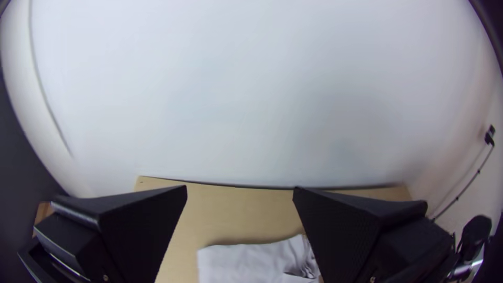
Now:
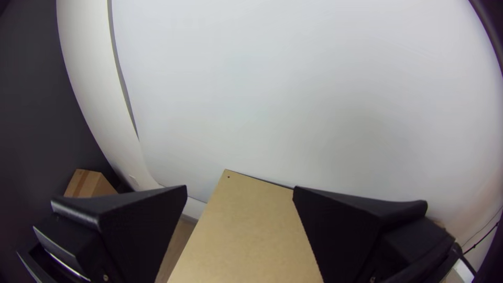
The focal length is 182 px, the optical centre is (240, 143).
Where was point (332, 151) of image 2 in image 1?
[215, 138]
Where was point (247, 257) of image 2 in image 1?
hidden
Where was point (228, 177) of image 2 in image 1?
[141, 182]
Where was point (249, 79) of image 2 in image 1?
[119, 92]
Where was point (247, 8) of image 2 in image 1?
[102, 34]
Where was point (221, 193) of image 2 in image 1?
hidden
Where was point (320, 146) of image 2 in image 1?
[200, 135]
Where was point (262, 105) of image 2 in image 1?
[136, 110]
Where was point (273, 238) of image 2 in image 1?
[183, 232]
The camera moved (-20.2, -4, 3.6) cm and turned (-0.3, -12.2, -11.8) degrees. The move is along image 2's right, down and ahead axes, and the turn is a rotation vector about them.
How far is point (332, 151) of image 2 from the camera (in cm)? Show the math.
Same point in image 1: (215, 138)
Lens distortion: too large to triangulate
Estimated depth ≈ 43.1 cm
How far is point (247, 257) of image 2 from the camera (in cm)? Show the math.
Same point in image 1: hidden, so can't triangulate
Estimated depth ≈ 40.6 cm
